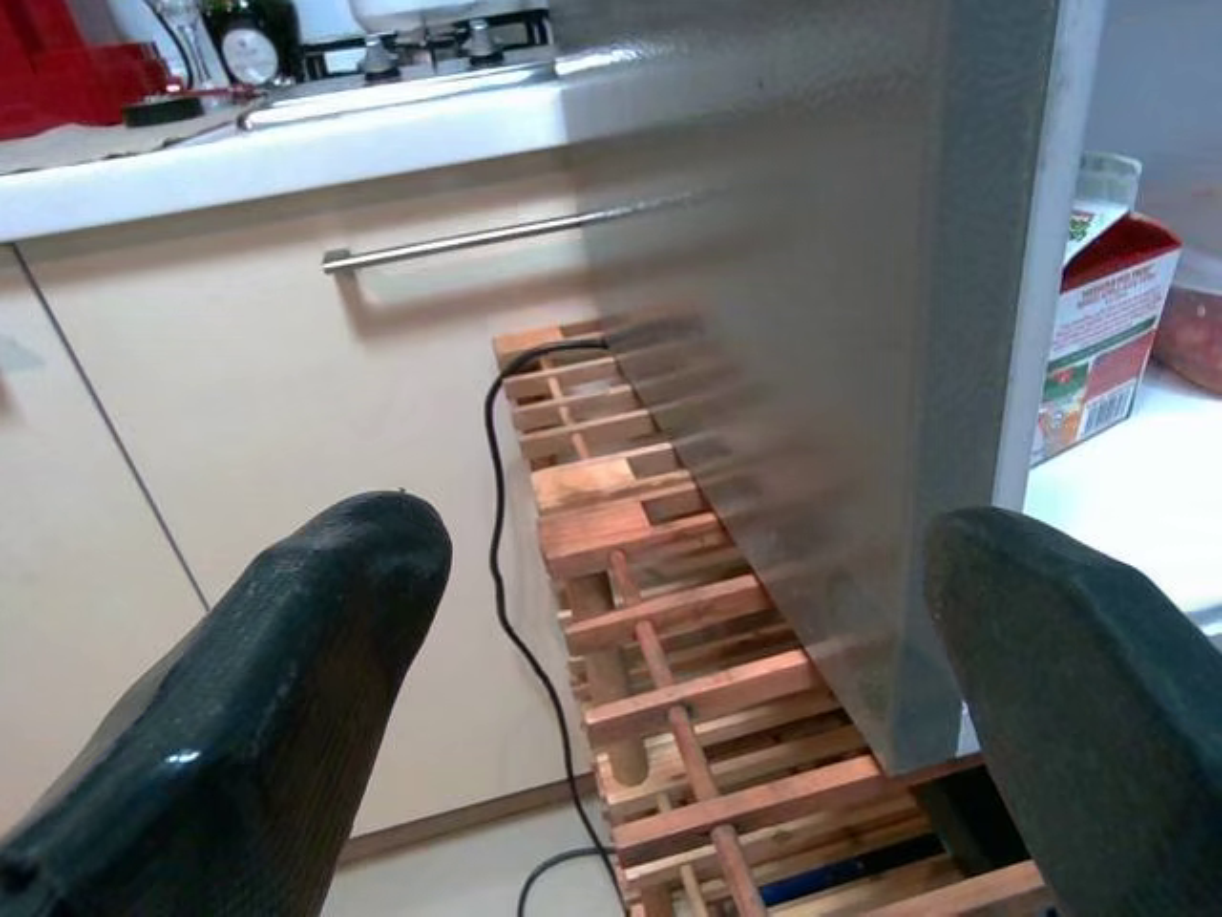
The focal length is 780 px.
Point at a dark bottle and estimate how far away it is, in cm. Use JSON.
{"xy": [256, 33], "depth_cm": 83.3}
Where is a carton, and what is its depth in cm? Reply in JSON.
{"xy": [1121, 256], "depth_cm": 26.5}
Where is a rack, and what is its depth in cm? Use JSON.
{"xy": [690, 702], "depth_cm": 27.6}
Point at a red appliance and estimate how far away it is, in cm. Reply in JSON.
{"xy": [58, 81], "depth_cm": 74.6}
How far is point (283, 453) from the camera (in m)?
0.59
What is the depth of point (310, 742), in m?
0.07
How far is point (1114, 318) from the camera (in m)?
0.27
